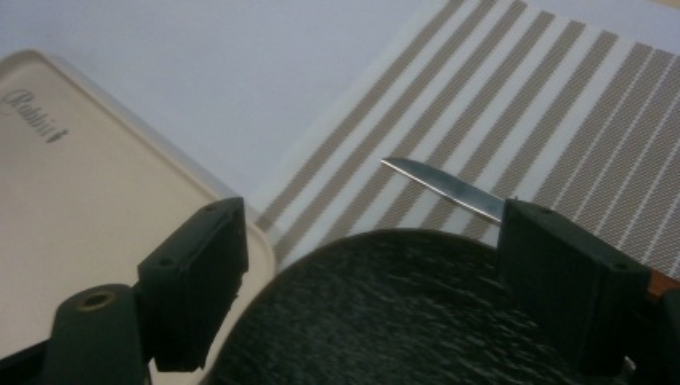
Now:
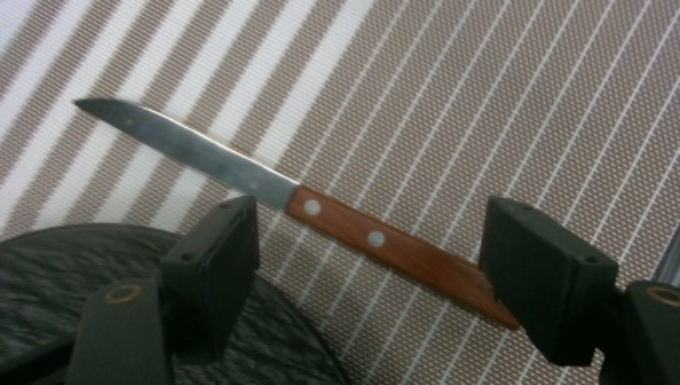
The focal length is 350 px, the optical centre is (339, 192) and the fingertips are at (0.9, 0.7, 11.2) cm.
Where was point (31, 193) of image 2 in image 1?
[347, 213]
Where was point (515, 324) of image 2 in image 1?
out of view
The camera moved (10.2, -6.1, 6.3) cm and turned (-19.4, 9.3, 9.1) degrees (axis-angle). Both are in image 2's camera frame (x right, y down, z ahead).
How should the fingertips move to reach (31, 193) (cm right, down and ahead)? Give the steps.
In image 1: (347, 213)
Lens distortion: small
Without the rotation = (347, 213) rotated by (19.4, -9.3, -9.1) degrees = (282, 95)
Parallax in x = 282 - 31 = 251 px
Pixels from centre = 282 - 339 = -57 px
Depth = (focal length × move right - pixels from centre × move ahead) / parallax = (350 × 10.2 - (-57) × 6.3) / 251 = (3570 - (-359.1)) / 251 = 3929.1 / 251 = 15.7 cm
Right of the camera ≈ -14.0 cm
Down from the camera ≈ 0.0 cm
Offset = (right, down, depth) - fingertips = (-14.0, 0.0, 15.7) - (0.9, 0.7, 11.2) = (-14.9, -0.7, 4.5) cm
Would the fingertips close on that exact spot? no
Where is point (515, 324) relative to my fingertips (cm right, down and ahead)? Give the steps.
In image 1: out of view, so can't triangulate
Depth by eye ≈ 13.4 cm
Right of the camera = (x - centre x) × depth / focal length = (515 - 339) × 13.4 / 350 = 6.7 cm
Down from the camera = (y - centre y) × depth / focal length = (324 - 192) × 13.4 / 350 = 5.1 cm
Offset = (right, down, depth) - fingertips = (6.7, 5.1, 13.4) - (0.9, 0.7, 11.2) = (5.8, 4.4, 2.2) cm
Would the fingertips close on that exact spot? no
